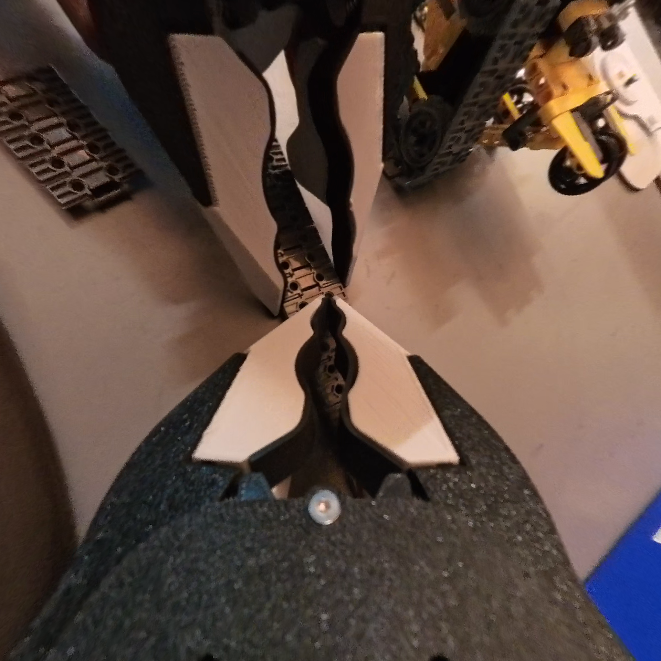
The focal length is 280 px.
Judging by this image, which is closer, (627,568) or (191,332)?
(191,332)

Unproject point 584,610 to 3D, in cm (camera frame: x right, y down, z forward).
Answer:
(3.9, 4.4, 4.3)

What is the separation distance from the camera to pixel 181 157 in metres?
0.082

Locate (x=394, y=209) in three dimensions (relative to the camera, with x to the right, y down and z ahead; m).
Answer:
(0.044, -0.083, 0.189)

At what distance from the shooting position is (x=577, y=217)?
10.14 inches

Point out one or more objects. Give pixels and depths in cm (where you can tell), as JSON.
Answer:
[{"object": "tabletop", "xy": [501, 322], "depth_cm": 20.5}, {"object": "tread strip", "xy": [304, 268], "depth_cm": 15.4}, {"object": "yellow-and-black toy vehicle model", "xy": [518, 89]}]

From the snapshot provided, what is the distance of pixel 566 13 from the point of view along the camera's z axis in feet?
0.431

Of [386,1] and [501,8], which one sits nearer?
[386,1]

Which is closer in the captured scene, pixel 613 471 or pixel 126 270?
pixel 126 270

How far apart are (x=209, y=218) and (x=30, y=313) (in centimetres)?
9.1

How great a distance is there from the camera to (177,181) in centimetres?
14.4

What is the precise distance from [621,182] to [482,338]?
27.7cm

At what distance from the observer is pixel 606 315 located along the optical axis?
0.815ft

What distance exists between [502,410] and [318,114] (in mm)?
205

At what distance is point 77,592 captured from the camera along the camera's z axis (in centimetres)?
4.5

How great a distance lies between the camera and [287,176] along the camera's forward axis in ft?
0.517

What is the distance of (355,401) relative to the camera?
79mm

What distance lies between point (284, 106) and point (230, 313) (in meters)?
0.136
